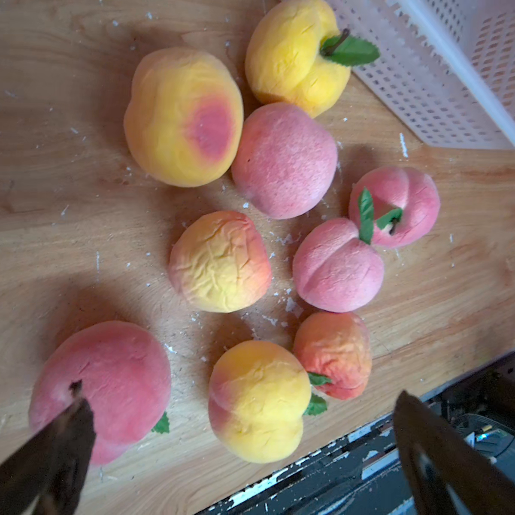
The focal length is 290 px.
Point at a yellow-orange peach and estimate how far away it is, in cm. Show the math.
Location: (219, 262)
Endpoints: (169, 278), (265, 249)
Apparent size = sqrt((265 - 169)**2 + (278 - 249)**2) = 100 px
Physical size ~ 6.8 cm
Depth = focal length * physical size / apparent size = 290 * 6.8 / 100 = 19.7 cm
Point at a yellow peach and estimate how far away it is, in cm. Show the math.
Location: (185, 110)
Endpoints: (128, 104), (240, 129)
Apparent size = sqrt((240 - 128)**2 + (129 - 104)**2) = 115 px
Physical size ~ 6.9 cm
Depth = focal length * physical size / apparent size = 290 * 6.9 / 115 = 17.4 cm
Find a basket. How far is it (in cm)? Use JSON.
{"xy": [511, 59], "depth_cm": 32.5}
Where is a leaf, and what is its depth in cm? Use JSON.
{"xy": [165, 430], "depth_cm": 20.6}
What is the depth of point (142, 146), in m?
0.171
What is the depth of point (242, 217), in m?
0.204
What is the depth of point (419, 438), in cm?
7.8
